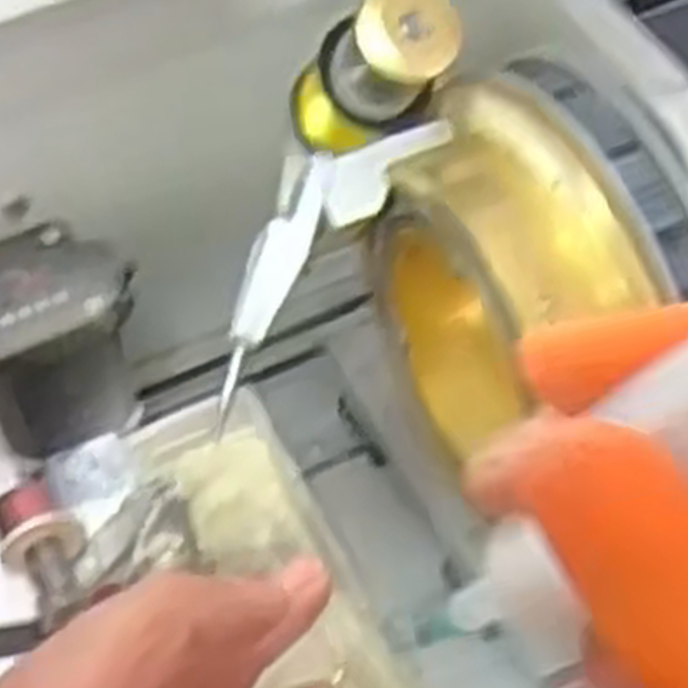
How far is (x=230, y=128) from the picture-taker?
1.408 ft

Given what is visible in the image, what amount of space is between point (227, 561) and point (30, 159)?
138 mm

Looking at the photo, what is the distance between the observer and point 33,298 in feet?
1.269

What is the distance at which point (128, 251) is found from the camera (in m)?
0.440

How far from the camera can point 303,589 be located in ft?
0.920

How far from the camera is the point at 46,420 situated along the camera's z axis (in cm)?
40.3

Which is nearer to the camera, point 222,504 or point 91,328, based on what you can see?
point 91,328

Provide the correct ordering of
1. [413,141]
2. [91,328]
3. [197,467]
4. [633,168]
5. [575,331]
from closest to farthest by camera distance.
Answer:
[575,331] < [633,168] < [413,141] < [91,328] < [197,467]

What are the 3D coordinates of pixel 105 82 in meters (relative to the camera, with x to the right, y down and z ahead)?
(-0.068, -0.074, 0.402)

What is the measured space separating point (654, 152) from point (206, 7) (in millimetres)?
164

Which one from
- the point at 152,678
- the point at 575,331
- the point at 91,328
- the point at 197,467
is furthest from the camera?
the point at 197,467

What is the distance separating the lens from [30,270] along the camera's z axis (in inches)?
15.47

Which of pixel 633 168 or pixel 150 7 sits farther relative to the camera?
pixel 150 7

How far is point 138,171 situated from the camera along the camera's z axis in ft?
1.402

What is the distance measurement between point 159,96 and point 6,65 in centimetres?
5.0

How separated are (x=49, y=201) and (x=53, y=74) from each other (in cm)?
4.3

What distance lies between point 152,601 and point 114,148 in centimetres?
21.4

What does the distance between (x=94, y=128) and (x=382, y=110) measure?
12.6 cm

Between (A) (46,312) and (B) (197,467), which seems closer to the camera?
(A) (46,312)

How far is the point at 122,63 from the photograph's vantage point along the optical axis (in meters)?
0.400

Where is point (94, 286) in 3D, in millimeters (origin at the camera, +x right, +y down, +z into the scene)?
(-70, -16, 388)

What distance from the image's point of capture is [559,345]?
7.81 inches

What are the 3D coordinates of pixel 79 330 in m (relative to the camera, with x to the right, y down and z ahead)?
(-0.072, -0.004, 0.377)
